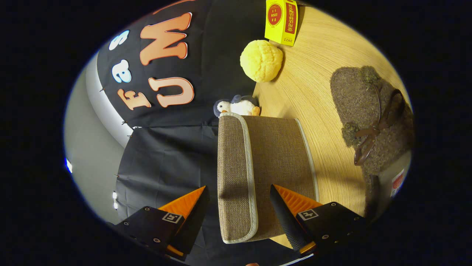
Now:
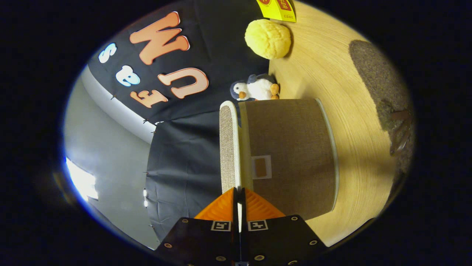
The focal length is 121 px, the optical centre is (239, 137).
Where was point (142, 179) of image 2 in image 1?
[113, 181]
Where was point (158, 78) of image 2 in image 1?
[148, 82]
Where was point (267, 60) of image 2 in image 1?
[254, 83]
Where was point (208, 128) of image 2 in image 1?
[185, 142]
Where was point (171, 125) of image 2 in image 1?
[148, 132]
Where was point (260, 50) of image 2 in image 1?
[251, 71]
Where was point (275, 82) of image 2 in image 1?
[257, 104]
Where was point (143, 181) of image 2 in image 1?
[113, 183]
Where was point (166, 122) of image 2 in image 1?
[143, 128]
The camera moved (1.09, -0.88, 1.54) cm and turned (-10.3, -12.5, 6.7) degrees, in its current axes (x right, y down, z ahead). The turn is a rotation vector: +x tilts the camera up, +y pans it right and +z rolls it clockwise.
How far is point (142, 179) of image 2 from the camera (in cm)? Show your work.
In image 1: (113, 181)
Lens distortion: too large to triangulate
Depth ~ 176.1 cm
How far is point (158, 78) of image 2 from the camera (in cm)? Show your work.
In image 1: (148, 82)
Lens distortion: too large to triangulate
Depth ~ 57.2 cm
